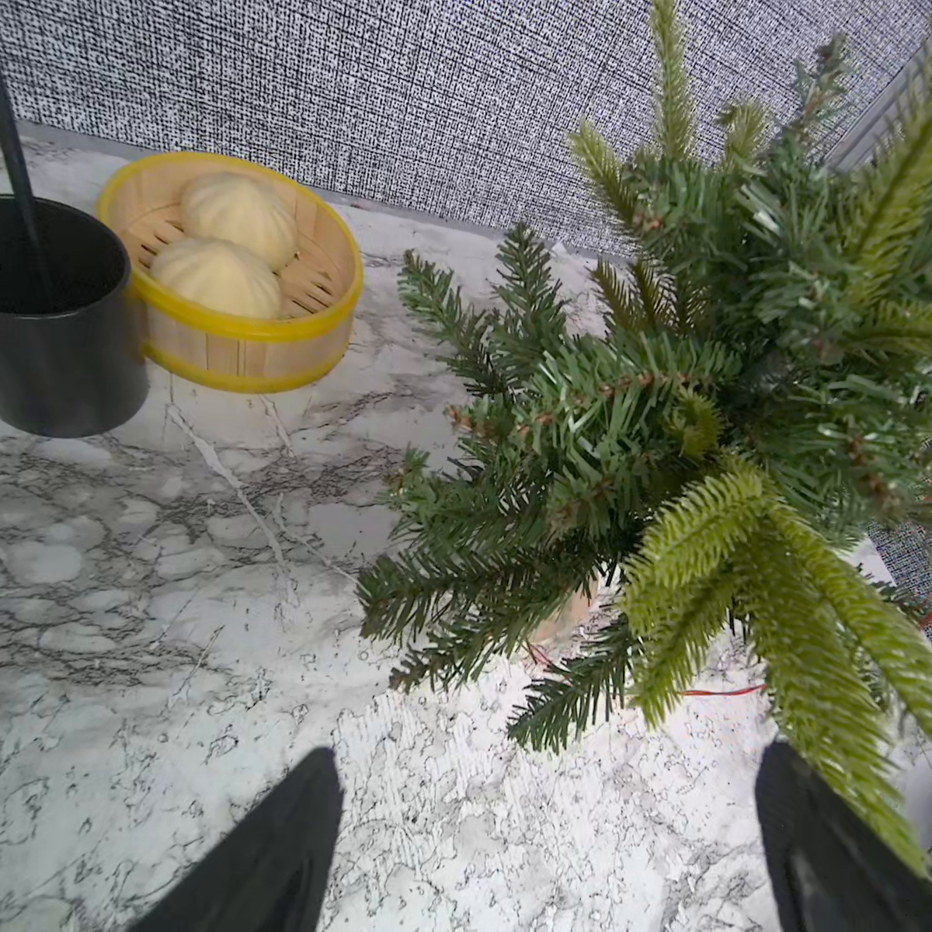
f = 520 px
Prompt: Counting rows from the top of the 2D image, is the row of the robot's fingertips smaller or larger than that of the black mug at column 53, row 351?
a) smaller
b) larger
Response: b

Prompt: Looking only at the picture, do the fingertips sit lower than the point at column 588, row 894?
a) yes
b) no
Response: b

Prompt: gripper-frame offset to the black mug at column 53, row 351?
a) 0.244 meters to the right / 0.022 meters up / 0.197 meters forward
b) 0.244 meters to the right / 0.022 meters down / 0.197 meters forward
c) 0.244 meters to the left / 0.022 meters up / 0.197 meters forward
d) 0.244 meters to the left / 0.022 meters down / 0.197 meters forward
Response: c

